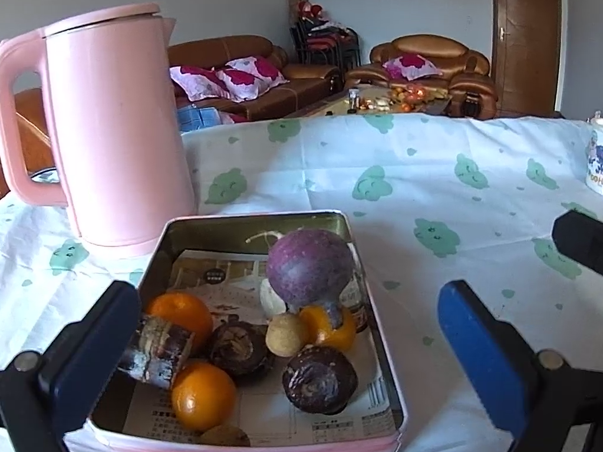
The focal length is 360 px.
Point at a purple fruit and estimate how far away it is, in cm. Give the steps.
Location: (310, 270)
Edge pixels: (296, 311), (322, 228)
Span in pixels = sqrt((322 - 296)**2 + (311 - 228)**2) = 87 px
Physical span ~ 5.0 cm
Depth = focal length * physical span / span in pixels = 360 * 5.0 / 87 = 20.7 cm
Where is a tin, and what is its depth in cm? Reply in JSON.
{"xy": [375, 373], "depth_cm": 19.1}
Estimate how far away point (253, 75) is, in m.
2.903
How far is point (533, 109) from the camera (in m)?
3.541
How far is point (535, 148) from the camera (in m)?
0.450
